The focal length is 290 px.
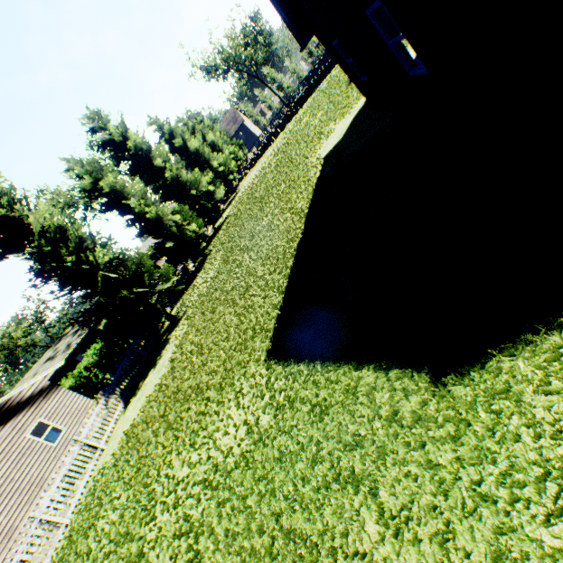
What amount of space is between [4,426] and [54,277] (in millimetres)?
9151

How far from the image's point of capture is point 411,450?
9.04ft

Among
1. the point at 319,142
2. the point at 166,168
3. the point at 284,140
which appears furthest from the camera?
the point at 284,140

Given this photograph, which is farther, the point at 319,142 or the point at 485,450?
the point at 319,142

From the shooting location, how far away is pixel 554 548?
175 centimetres

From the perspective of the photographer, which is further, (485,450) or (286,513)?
(286,513)

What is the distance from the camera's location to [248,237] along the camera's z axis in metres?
14.0

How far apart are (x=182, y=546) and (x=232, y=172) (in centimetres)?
3523

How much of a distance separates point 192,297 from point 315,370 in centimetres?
1362

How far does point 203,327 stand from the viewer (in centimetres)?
1067

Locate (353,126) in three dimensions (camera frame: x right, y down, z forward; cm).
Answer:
(282, -608, 1125)

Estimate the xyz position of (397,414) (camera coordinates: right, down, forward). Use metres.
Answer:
(1.22, 1.41, 3.06)

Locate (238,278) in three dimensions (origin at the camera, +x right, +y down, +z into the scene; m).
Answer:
(-1.65, -0.11, 10.97)

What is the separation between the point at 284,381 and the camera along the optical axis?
4.79 meters

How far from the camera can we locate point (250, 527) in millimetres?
3624

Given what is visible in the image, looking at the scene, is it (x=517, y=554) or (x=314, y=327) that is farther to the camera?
(x=314, y=327)

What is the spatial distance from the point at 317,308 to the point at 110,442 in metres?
11.4

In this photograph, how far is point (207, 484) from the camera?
15.7 ft

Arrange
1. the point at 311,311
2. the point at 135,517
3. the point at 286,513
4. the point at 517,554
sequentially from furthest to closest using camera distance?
the point at 135,517 → the point at 311,311 → the point at 286,513 → the point at 517,554

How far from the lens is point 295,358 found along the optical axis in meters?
4.95

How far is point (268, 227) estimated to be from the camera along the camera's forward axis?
38.9 ft

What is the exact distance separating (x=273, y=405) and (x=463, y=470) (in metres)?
2.91

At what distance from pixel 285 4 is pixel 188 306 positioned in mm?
13564
